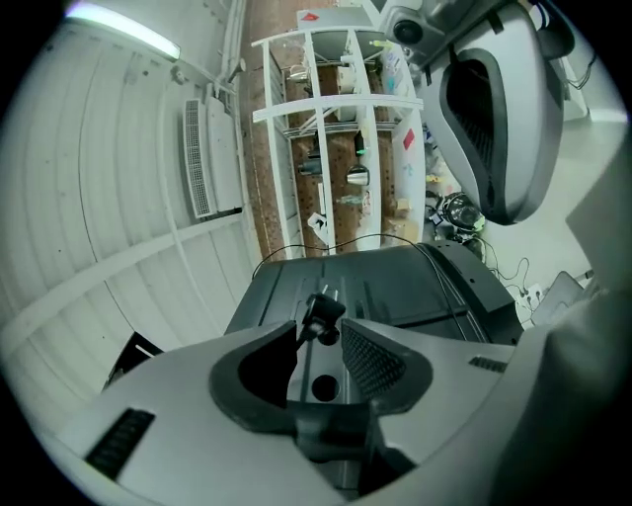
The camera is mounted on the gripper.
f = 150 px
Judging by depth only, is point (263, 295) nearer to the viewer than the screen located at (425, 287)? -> No.
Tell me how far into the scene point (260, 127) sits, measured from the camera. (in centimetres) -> Somewhere near 159.5 cm.
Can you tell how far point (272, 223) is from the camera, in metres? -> Roughly 2.061 m from the viewpoint.
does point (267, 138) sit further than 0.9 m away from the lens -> Yes.
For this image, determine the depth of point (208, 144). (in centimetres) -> 119.1 cm from the camera.
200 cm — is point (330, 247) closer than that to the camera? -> Yes.
